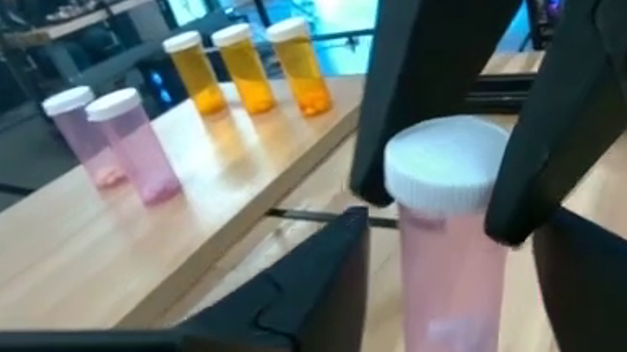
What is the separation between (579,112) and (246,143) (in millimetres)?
285

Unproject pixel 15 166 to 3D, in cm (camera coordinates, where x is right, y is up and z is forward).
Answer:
(-191.8, 7.6, 378.2)

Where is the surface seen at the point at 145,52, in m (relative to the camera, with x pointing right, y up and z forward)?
(-1.010, 0.760, 3.367)

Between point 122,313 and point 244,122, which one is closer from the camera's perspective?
point 122,313

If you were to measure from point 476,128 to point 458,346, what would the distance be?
5.0 cm

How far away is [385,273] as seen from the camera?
42.2 cm

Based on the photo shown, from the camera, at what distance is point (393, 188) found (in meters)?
0.100

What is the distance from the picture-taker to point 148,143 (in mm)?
303

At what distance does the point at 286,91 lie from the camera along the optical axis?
1.322 feet

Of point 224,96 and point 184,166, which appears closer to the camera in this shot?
point 184,166

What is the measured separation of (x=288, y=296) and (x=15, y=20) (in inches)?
150.10

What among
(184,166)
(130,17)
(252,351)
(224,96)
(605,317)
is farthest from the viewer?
(130,17)

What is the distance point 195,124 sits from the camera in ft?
1.365

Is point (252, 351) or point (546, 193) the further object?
point (546, 193)

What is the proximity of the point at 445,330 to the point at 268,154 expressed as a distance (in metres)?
0.221

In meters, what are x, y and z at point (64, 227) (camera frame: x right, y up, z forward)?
(-0.139, -0.029, 0.327)

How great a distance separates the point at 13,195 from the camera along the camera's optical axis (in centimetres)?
330.8

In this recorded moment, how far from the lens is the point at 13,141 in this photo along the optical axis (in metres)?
4.150

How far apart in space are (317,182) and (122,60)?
3.073m

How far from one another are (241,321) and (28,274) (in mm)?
262

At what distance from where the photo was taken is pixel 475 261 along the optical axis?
0.332 feet

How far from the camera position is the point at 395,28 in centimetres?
10.7

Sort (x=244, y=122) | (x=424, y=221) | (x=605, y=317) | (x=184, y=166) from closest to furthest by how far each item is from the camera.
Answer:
(x=605, y=317) → (x=424, y=221) → (x=184, y=166) → (x=244, y=122)
